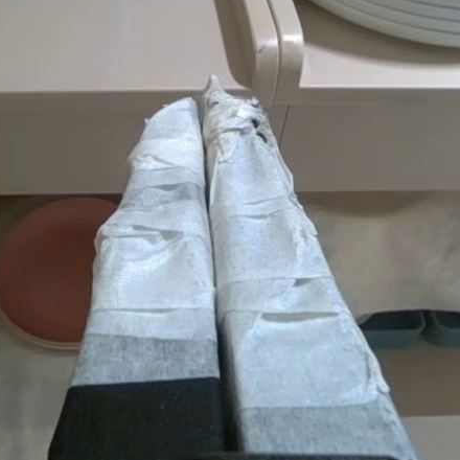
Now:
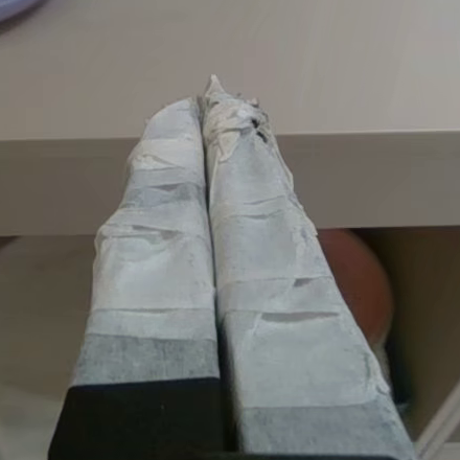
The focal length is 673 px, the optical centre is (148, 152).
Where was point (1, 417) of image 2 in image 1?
out of view
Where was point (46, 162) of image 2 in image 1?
out of view
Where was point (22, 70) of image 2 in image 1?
out of view
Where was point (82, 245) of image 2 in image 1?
out of view
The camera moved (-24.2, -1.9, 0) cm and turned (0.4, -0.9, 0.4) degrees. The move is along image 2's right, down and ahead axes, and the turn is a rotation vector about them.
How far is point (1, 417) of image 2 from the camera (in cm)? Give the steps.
Same point in image 1: out of view, so can't triangulate
Depth ≈ 70.8 cm
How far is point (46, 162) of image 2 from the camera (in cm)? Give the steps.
Same point in image 1: out of view, so can't triangulate
Depth ≈ 39.3 cm
